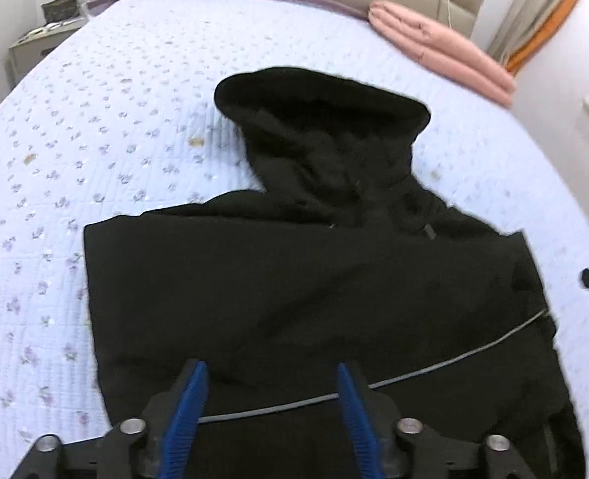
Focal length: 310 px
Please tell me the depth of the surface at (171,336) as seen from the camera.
169 mm
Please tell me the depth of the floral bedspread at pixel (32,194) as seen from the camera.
246 mm
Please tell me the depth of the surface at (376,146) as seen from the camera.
378 mm
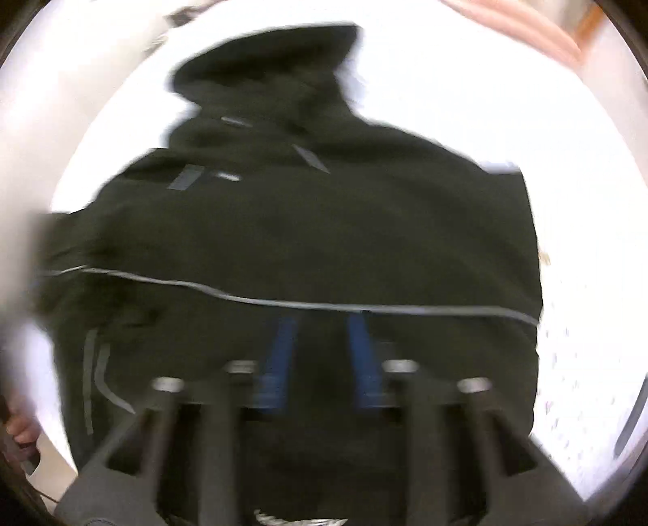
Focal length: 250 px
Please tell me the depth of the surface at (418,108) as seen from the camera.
247 mm
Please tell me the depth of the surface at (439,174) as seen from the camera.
199 mm
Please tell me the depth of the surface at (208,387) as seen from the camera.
69 mm
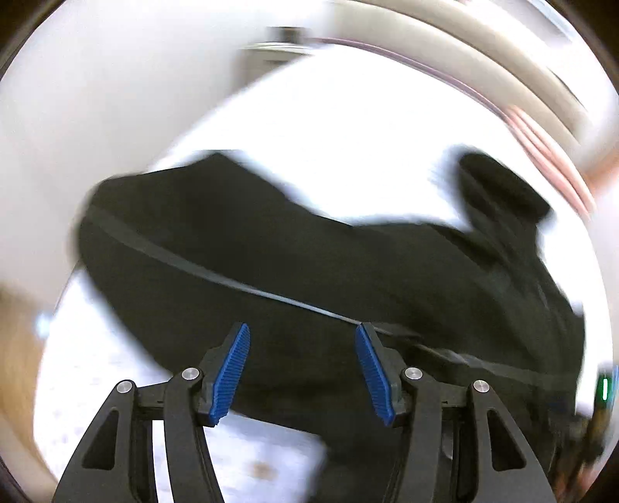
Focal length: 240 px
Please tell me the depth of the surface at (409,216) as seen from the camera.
275 mm
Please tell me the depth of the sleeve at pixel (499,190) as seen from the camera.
310 mm
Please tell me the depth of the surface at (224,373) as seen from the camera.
78 mm
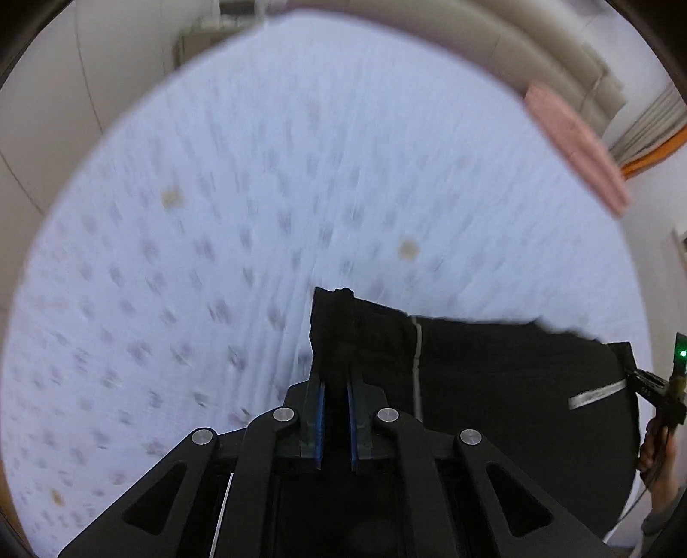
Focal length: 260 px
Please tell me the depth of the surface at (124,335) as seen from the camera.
154 mm
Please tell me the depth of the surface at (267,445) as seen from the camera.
66 mm
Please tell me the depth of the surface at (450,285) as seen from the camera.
238 mm
